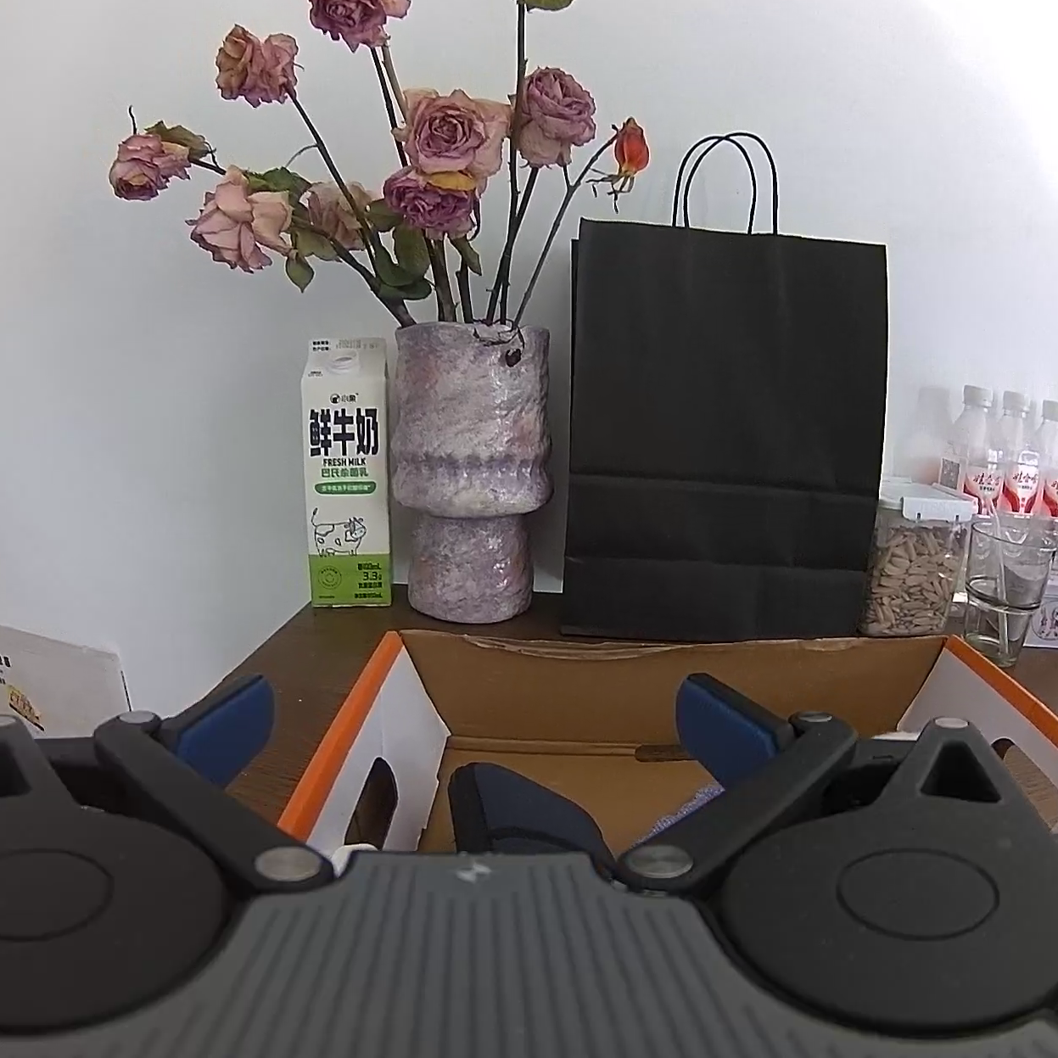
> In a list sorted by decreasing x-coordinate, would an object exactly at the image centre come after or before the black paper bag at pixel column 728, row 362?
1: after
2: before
1
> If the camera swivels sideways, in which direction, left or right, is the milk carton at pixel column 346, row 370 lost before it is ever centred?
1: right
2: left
1
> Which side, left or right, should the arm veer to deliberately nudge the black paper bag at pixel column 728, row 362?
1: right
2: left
1
